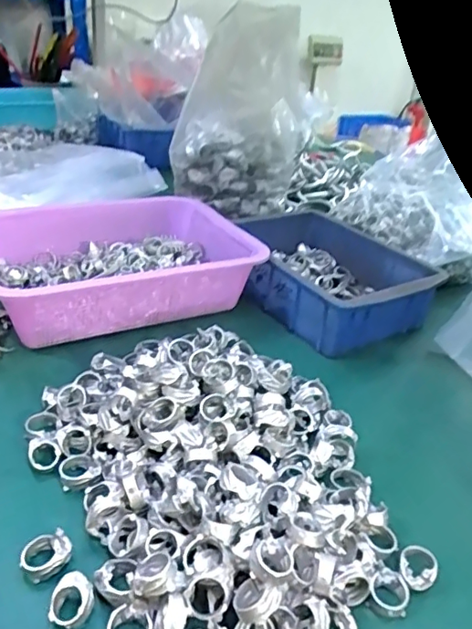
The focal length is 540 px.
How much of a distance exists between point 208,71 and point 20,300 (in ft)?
1.56

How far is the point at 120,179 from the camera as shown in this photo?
76.7cm

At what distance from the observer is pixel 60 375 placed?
48.7 cm

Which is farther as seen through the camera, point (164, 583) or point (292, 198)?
point (292, 198)

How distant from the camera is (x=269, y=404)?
43.5 centimetres

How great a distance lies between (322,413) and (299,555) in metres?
0.16

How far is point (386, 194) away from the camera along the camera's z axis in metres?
0.80

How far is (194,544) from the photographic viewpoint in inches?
13.06

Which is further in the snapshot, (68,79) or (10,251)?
(68,79)

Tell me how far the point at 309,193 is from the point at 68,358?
64.1 centimetres

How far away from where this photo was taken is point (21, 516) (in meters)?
0.37

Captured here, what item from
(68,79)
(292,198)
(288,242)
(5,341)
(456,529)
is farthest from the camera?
(68,79)

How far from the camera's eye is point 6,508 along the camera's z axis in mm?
373

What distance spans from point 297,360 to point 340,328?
0.183ft

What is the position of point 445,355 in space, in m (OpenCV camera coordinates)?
(0.230, 0.045, 0.591)

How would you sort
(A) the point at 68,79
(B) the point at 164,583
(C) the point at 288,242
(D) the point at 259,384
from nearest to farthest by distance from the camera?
(B) the point at 164,583, (D) the point at 259,384, (C) the point at 288,242, (A) the point at 68,79

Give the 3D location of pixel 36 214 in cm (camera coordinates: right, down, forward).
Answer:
(-24.7, -12.5, 66.3)

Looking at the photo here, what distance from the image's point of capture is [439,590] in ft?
1.15

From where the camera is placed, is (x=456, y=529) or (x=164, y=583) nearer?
(x=164, y=583)

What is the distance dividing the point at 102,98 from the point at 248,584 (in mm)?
1037

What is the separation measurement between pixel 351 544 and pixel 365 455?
109 millimetres

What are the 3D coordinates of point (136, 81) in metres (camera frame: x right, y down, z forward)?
(-0.226, -0.529, 1.215)

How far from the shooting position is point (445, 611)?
34.0 cm
